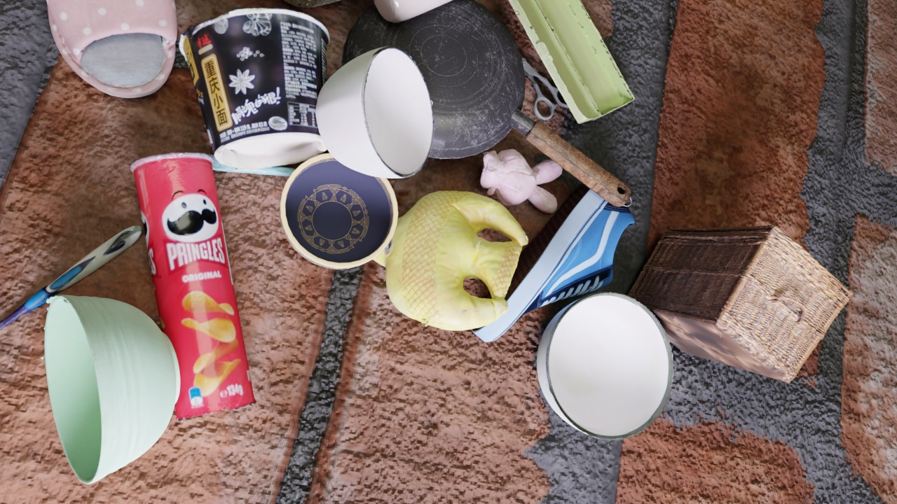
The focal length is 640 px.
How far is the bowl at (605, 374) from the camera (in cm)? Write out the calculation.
Opposite edges: (605, 292), (605, 439)
Actual span across the line of sight ≈ 16.0 cm
Span in pixels = 439 - 292 = 147 px
Distance from the camera = focal length × actual span / span in pixels = 640 × 16.0 / 147 = 69.7 cm
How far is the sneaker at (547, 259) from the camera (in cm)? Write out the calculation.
Opposite edges: (606, 200), (483, 341)
Actual span across the line of sight ≈ 20.5 cm
Span in pixels = √((606 - 483)² + (341 - 200)²) = 187 px
Distance from the camera = focal length × actual span / span in pixels = 640 × 20.5 / 187 = 70.2 cm
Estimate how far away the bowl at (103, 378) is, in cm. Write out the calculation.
Opposite edges: (96, 296), (96, 482)
Actual span across the line of sight ≈ 15.3 cm
Span in pixels = 482 - 296 = 186 px
Distance from the camera = focal length × actual span / span in pixels = 640 × 15.3 / 186 = 52.6 cm
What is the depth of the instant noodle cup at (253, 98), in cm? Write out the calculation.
Opposite edges: (253, 8), (253, 169)
Actual span across the line of sight ≈ 15.0 cm
Span in pixels = 169 - 8 = 161 px
Distance from the camera = focal length × actual span / span in pixels = 640 × 15.0 / 161 = 59.6 cm
